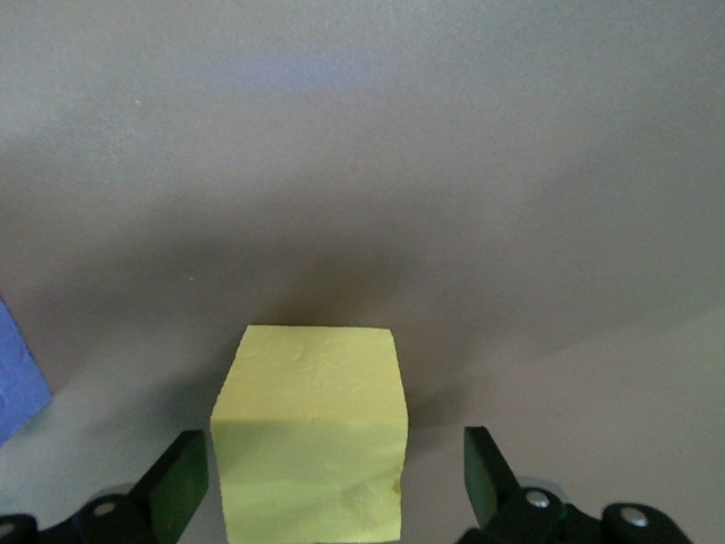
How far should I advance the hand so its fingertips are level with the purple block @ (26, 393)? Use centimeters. 2.7
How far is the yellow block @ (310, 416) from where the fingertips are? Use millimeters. 38
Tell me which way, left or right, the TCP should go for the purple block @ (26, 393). left
